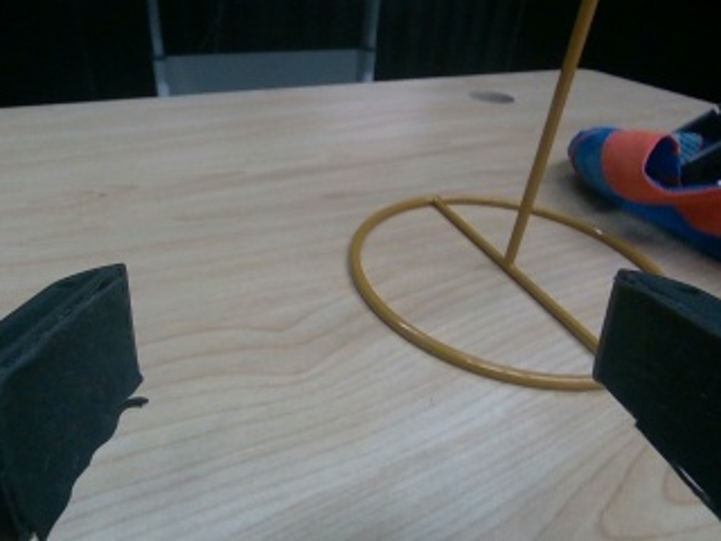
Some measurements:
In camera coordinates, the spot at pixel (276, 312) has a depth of 212 mm.
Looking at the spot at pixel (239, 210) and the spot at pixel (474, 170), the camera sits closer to the spot at pixel (239, 210).
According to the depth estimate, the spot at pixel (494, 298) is 235 mm from the camera.
